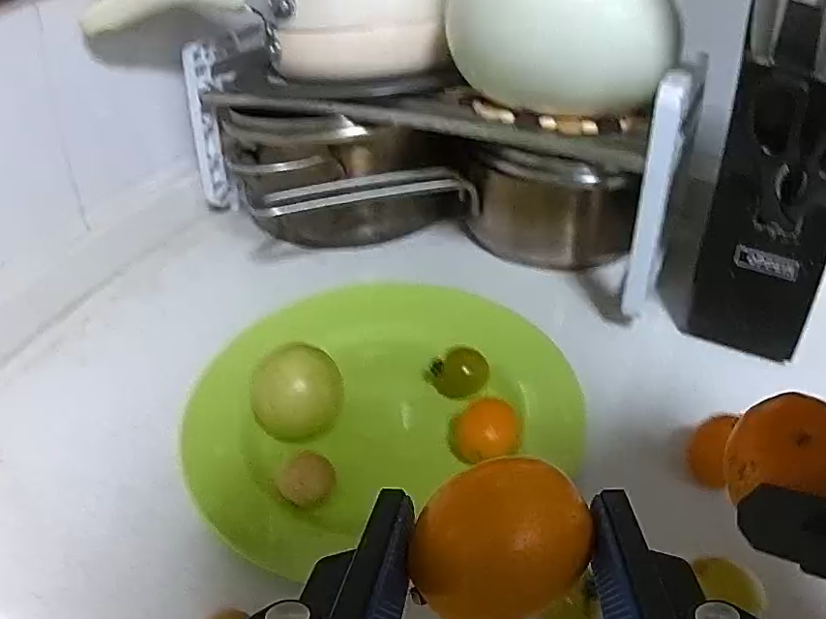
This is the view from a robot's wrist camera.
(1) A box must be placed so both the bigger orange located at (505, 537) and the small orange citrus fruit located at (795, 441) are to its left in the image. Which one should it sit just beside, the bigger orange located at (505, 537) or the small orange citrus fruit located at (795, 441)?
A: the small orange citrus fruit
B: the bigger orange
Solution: A
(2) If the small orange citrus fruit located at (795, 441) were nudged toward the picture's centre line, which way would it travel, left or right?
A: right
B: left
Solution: B
